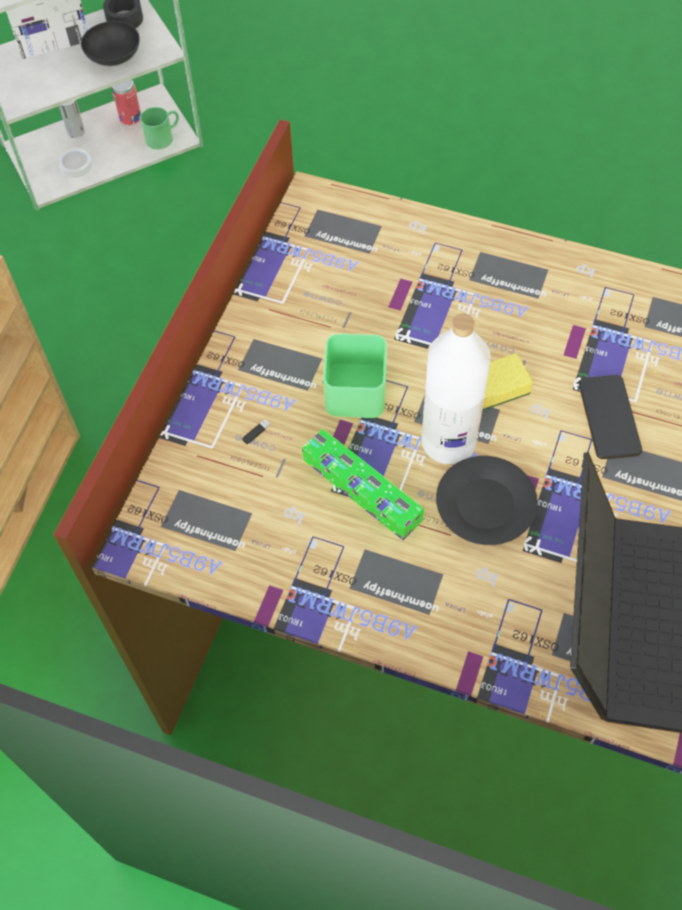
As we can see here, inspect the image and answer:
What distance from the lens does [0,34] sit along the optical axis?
3598 mm

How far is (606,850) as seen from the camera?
228.7 cm

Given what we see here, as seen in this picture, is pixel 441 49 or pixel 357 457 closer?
pixel 357 457

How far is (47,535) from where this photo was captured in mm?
2679

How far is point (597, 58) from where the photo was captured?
3482mm

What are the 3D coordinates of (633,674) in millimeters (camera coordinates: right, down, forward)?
(412, 309, 1560)

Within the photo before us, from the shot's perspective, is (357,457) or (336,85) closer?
(357,457)

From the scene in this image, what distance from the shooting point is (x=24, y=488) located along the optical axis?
2584 mm

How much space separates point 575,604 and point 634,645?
8.27 inches

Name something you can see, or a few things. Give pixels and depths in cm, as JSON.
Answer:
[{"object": "box", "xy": [363, 484], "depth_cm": 169.1}, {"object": "sponge", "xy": [506, 381], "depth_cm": 178.7}]

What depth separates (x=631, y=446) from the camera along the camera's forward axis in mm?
1753

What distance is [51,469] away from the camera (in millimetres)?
2753

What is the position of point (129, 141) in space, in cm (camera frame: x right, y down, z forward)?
(-63.5, -93.8, 332.4)

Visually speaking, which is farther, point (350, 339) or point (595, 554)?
point (350, 339)

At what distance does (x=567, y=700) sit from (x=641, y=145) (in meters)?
2.22

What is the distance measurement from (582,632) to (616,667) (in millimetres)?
181

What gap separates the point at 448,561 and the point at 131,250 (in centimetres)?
179.8

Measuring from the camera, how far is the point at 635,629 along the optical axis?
159.5 cm
